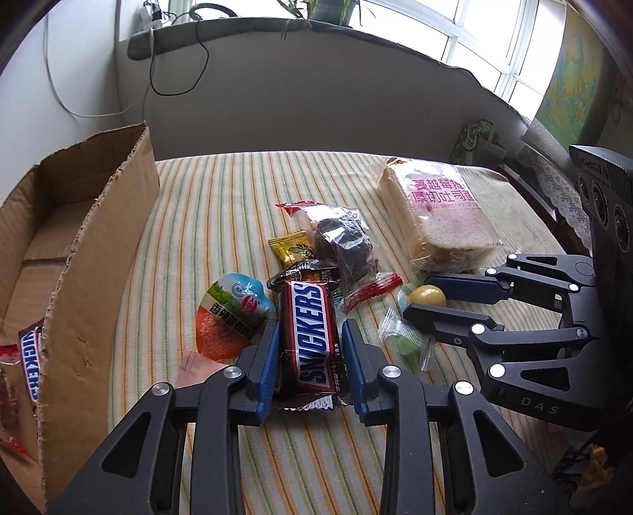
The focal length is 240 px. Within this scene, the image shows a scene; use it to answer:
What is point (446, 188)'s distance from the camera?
0.179m

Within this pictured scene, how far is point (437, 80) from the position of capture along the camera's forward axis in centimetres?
51.8

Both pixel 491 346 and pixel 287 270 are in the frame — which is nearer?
pixel 491 346

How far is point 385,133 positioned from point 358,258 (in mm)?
684

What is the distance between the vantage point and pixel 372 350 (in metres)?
0.092

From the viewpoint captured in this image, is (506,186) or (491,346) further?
(506,186)

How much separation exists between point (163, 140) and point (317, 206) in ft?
1.924

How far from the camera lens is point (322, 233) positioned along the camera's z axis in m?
0.143

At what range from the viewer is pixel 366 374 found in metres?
0.076

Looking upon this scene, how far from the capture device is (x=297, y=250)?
15.2cm

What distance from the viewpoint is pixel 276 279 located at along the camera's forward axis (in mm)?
135

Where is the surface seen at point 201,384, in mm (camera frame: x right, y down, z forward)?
(-37, 41, 69)

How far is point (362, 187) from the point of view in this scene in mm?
224

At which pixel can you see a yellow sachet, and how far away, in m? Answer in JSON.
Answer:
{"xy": [291, 248], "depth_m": 0.154}

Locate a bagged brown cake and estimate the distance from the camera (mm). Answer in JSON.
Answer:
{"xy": [340, 242], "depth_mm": 139}

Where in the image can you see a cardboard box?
[91,254]

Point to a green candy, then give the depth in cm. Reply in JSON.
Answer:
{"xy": [408, 343], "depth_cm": 12.7}

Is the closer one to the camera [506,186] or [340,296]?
[340,296]

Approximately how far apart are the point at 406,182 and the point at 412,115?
63.6 cm

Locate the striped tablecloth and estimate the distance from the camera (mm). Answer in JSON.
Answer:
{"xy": [222, 206], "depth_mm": 180}

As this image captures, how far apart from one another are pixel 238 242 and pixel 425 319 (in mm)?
128

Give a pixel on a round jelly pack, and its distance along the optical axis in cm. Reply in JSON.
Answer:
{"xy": [232, 313], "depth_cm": 11.0}

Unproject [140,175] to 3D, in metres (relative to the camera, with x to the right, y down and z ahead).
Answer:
(-0.118, -0.060, 0.129)
